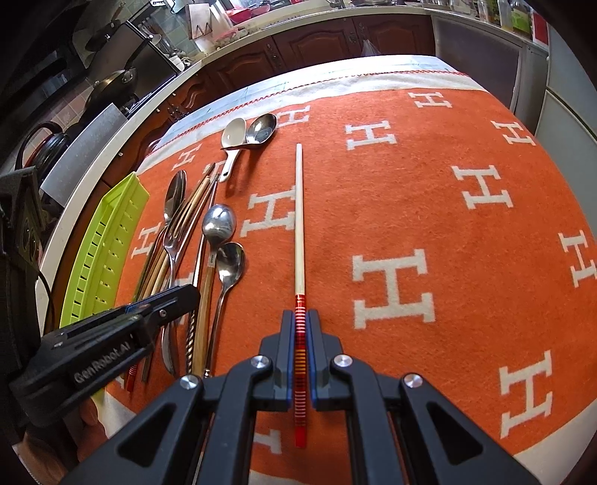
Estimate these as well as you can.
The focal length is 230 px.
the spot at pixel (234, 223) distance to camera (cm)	18.5
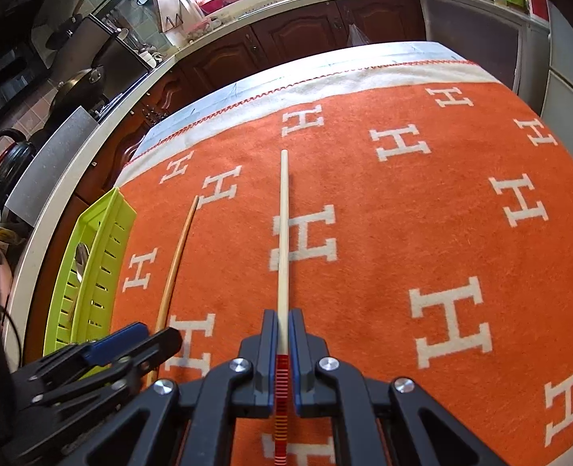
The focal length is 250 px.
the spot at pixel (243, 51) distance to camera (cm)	82.3
